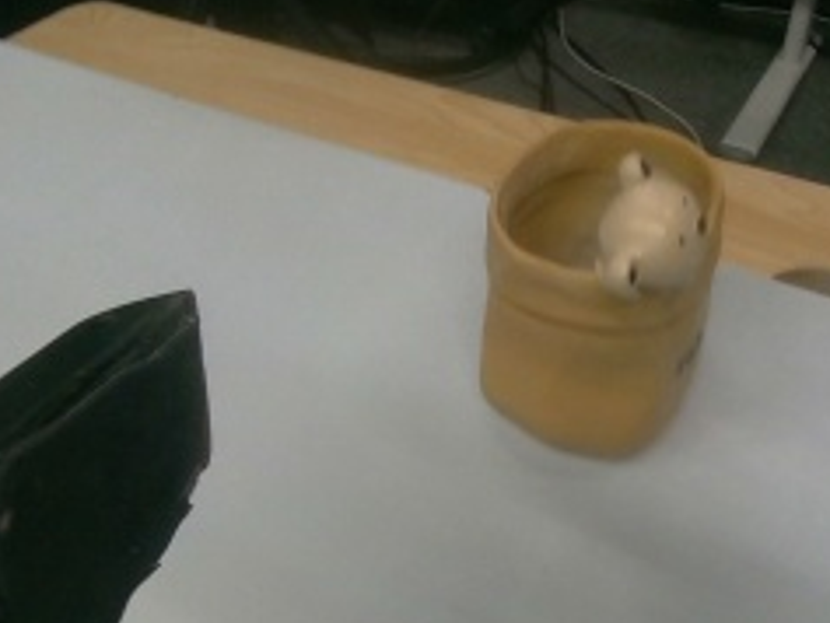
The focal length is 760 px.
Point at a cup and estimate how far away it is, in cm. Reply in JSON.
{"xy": [590, 344], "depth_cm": 21.4}
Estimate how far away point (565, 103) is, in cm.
161.8
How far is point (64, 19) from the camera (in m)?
0.545
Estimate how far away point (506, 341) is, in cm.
23.2
